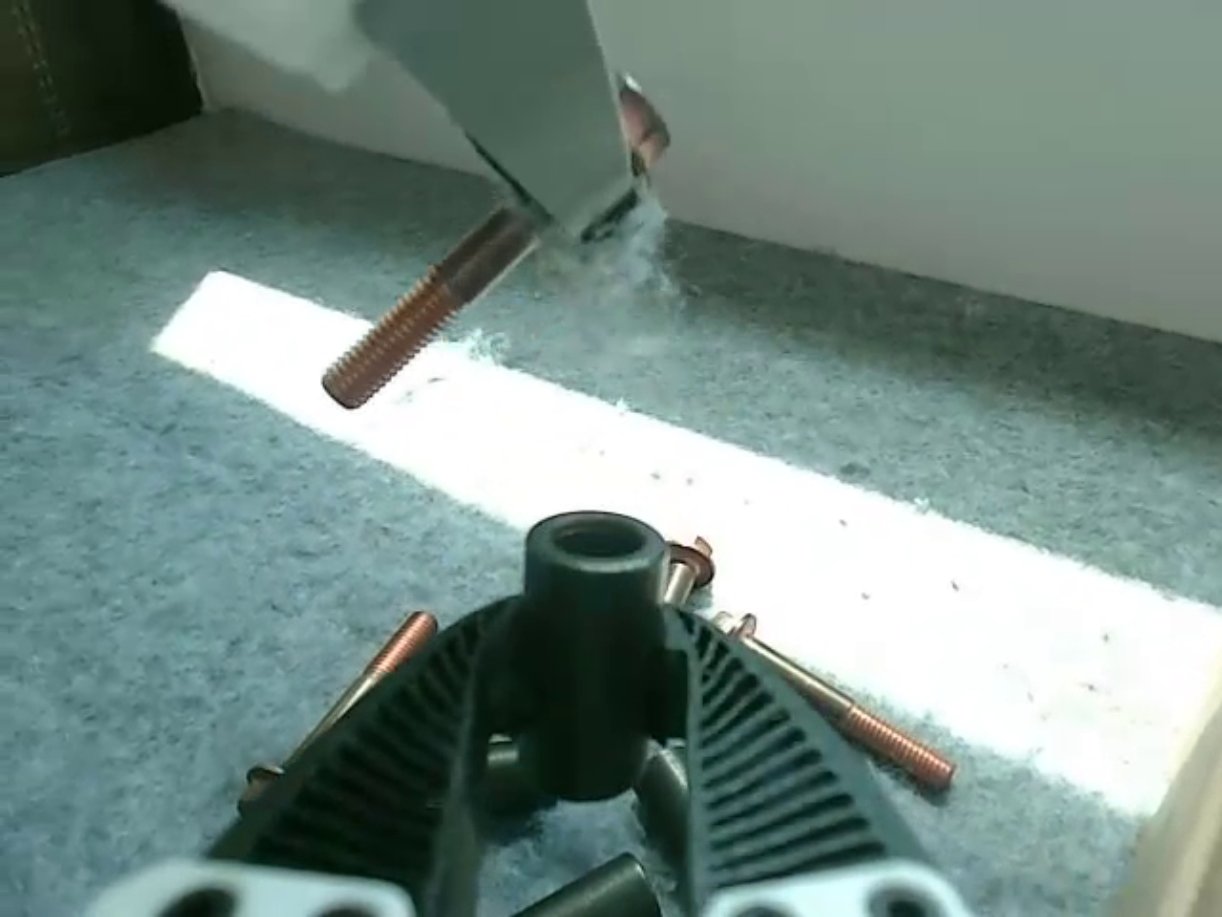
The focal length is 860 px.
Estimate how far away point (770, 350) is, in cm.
39.8
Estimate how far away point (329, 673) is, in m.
0.26
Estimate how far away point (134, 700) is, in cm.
24.9
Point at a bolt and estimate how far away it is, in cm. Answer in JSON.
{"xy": [930, 768], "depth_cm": 22.4}
